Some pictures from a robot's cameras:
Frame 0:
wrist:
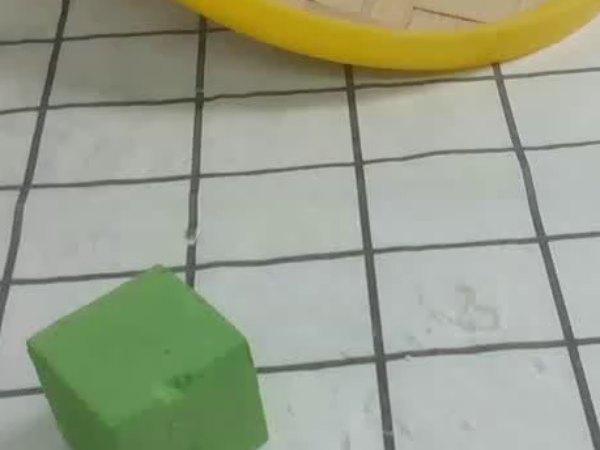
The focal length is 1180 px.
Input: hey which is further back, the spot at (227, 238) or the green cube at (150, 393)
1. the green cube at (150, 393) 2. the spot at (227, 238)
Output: 2
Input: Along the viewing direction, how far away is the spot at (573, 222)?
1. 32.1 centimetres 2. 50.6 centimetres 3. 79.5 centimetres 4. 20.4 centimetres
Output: 1
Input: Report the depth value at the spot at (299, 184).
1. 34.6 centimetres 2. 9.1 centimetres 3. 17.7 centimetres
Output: 1
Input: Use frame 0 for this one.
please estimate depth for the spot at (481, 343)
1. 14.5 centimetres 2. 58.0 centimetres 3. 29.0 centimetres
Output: 3
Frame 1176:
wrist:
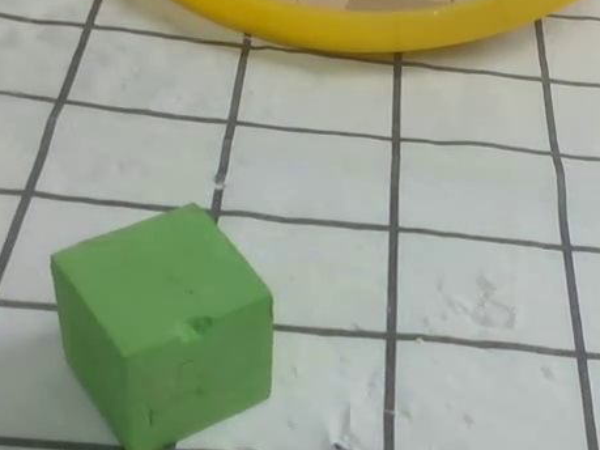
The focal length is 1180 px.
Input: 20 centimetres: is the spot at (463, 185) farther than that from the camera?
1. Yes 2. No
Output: 1
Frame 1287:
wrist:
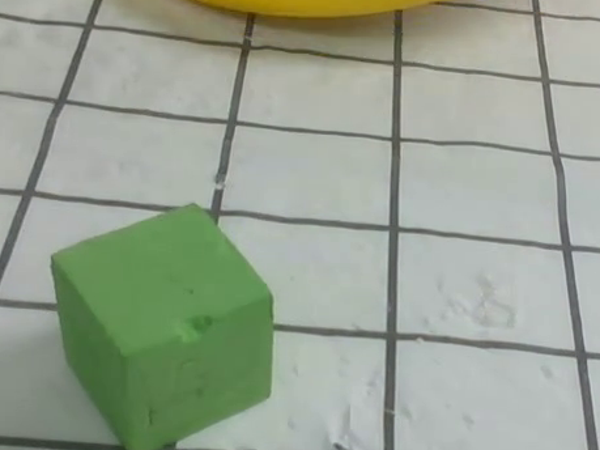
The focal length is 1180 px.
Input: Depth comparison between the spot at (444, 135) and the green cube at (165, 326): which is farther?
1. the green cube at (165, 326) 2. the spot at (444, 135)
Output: 2
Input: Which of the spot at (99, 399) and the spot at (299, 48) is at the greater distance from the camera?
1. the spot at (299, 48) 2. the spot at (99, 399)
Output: 1
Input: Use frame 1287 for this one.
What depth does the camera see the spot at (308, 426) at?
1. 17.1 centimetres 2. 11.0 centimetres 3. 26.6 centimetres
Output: 3
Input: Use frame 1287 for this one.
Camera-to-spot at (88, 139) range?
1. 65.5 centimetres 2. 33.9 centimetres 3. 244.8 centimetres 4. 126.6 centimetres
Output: 2
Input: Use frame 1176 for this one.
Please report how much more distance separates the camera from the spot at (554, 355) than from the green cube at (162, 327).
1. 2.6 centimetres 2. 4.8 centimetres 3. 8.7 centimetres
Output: 2
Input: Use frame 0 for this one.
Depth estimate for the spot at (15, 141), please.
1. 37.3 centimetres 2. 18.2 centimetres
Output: 1
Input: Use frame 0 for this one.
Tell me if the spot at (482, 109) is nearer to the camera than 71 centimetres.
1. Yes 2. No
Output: 1
